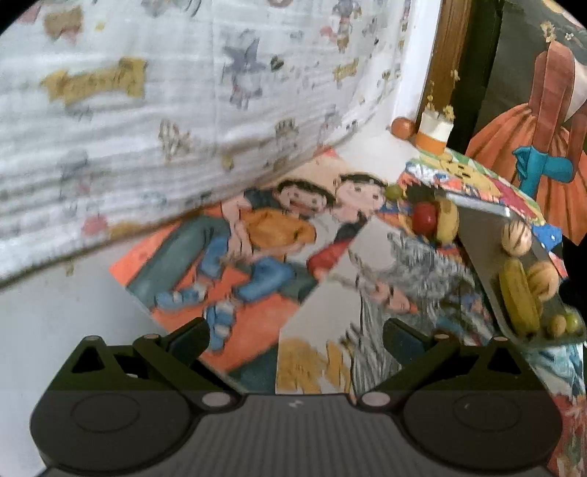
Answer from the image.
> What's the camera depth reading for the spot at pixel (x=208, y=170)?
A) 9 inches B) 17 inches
A
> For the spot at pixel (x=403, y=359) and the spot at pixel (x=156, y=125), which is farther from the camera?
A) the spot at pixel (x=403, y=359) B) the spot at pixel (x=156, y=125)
B
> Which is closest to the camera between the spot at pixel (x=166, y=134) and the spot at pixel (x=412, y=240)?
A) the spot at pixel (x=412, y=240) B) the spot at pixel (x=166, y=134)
B
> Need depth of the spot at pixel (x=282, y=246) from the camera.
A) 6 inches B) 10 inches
B
